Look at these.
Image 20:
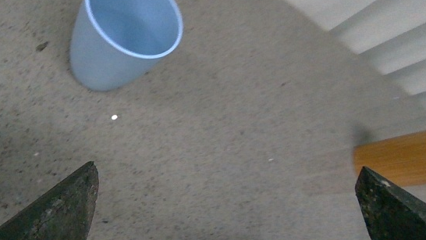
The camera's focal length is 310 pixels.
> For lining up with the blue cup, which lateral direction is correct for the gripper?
left
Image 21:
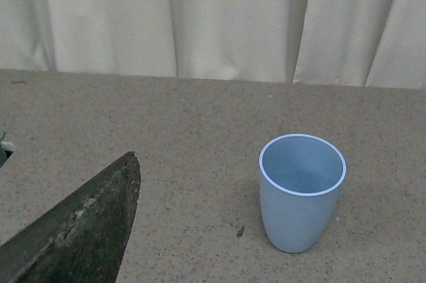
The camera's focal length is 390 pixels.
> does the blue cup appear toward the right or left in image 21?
right
